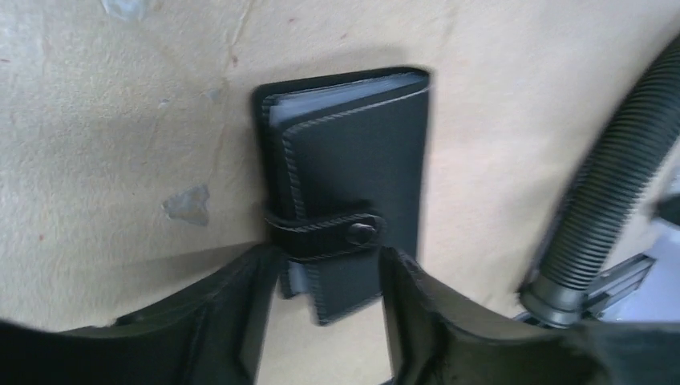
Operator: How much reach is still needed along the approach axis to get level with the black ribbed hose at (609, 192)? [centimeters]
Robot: 10.9 centimeters
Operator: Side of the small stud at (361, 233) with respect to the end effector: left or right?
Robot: right
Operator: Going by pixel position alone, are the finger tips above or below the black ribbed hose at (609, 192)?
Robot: below
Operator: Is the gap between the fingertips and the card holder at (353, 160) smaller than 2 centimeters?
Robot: no
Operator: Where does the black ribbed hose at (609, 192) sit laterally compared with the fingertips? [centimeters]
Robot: 22.7 centimeters to the right
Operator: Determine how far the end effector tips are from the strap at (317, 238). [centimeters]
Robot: 1.6 centimeters
